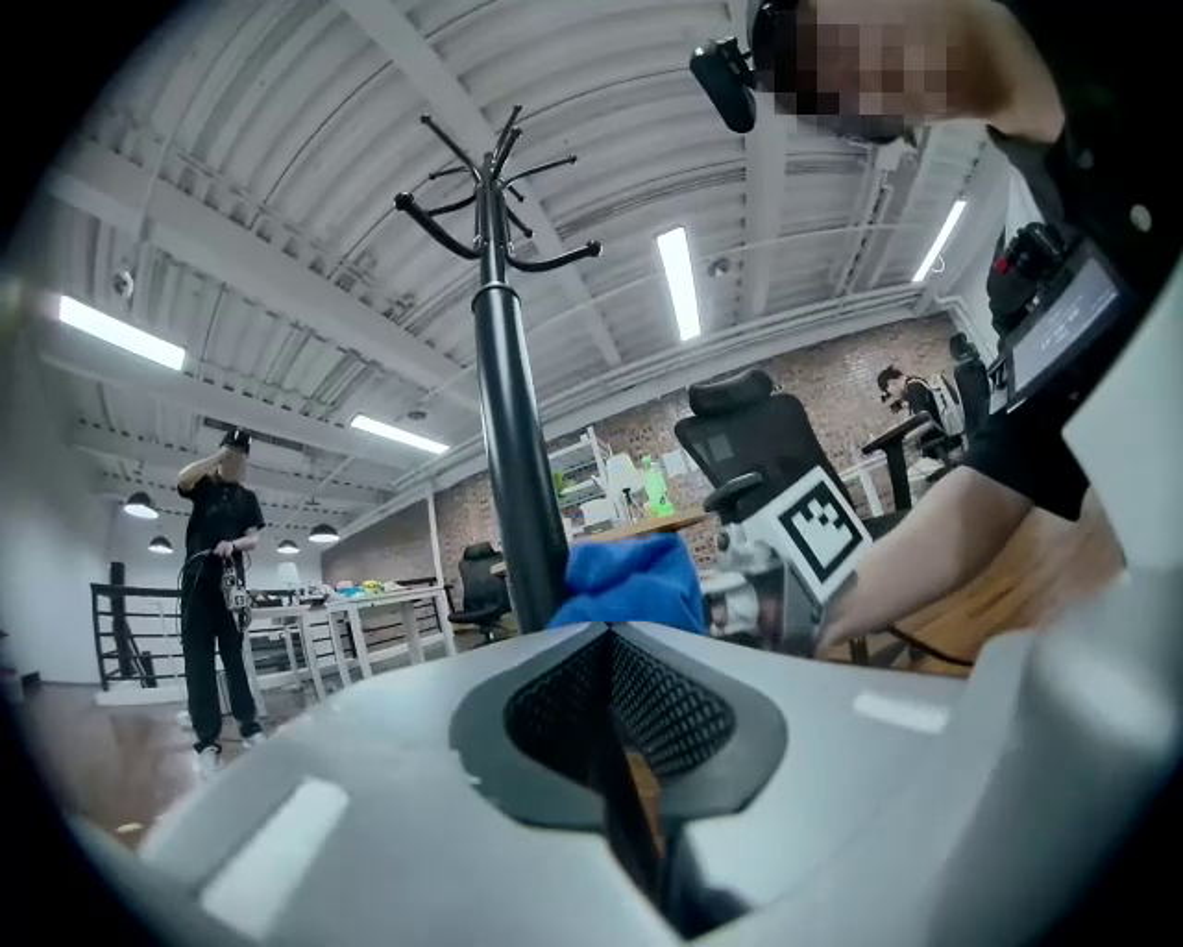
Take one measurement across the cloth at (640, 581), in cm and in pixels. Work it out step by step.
Physical span ≈ 8.3 cm
Edges: (567, 578), (698, 585)
Span in pixels = √((698 - 567)² + (585 - 578)²) = 131 px
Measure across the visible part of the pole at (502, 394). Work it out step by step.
Physical span ≈ 4.3 cm
Edges: (481, 398), (532, 389)
Span in pixels = √((532 - 481)² + (398 - 389)²) = 52 px
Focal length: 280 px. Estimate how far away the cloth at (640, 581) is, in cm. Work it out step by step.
Distance from the camera = focal length · physical span / span in pixels = 280 · 8.3 / 131 = 17.7 cm
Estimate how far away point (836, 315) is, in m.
2.541
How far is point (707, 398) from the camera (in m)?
1.032
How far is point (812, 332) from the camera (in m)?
2.803
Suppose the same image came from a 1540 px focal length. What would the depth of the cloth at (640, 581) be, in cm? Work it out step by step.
Distance from the camera = focal length · physical span / span in pixels = 1540 · 8.3 / 131 = 97.6 cm
